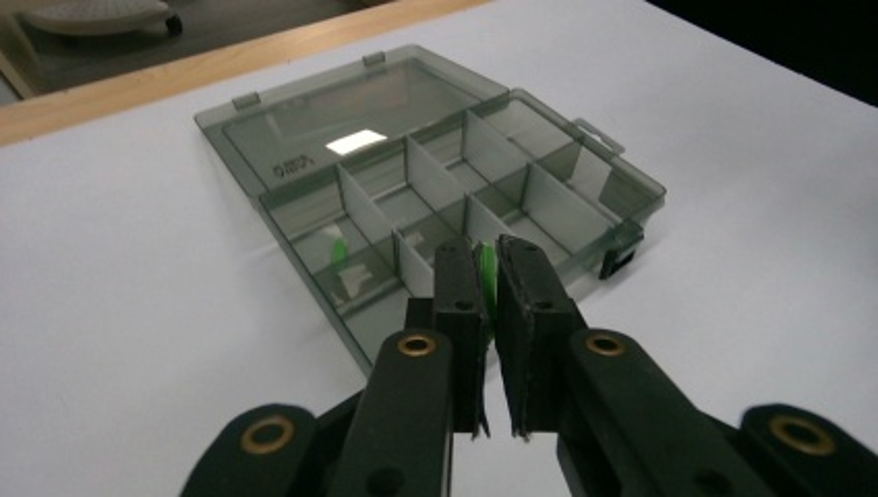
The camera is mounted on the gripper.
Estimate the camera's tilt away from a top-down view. 38°
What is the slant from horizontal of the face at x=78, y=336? 0°
